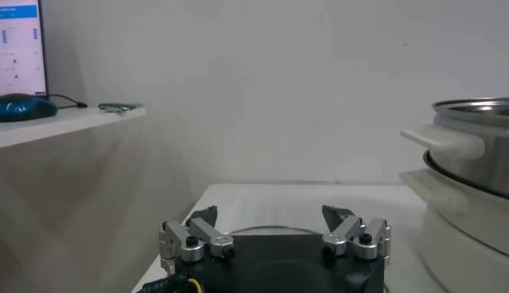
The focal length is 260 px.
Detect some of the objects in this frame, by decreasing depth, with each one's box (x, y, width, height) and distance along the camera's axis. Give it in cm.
1. computer monitor: [0, 0, 47, 96]; 61.5 cm
2. blue computer mouse: [0, 94, 58, 28]; 37.2 cm
3. white steamer pot: [400, 169, 109, 87]; 25.3 cm

